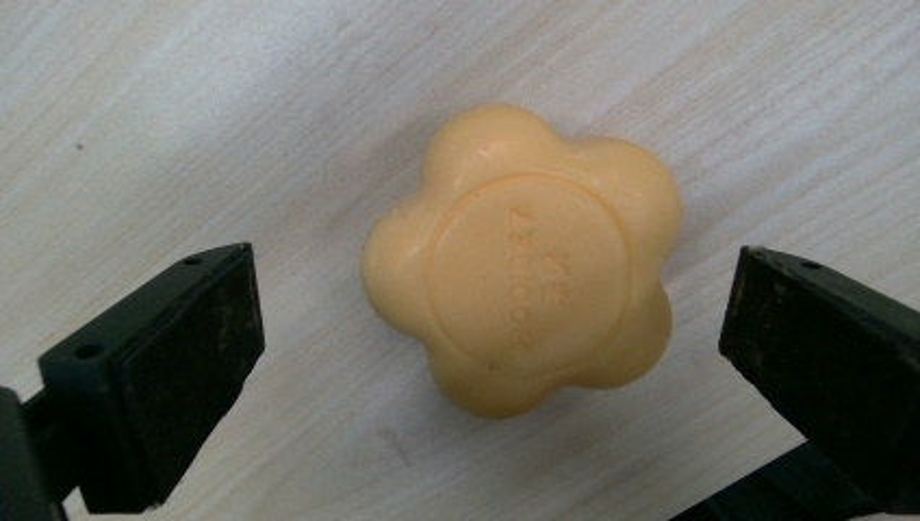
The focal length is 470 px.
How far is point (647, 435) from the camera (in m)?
0.132
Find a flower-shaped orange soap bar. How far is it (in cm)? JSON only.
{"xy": [513, 257], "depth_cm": 8.6}
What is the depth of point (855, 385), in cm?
6.4
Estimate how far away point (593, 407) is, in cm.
13.1
